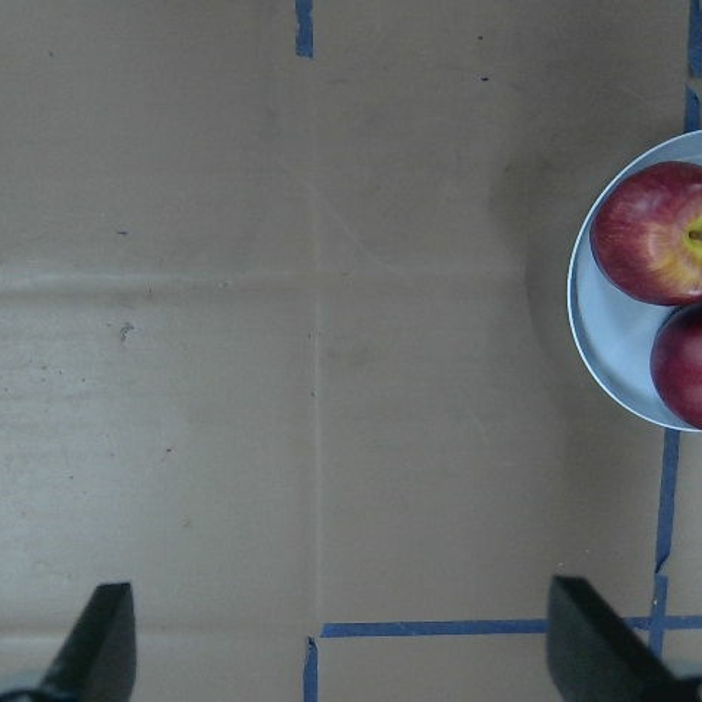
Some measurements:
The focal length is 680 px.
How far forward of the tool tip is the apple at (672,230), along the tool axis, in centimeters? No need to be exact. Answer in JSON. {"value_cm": 21}
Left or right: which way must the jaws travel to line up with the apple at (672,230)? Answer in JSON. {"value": "right"}
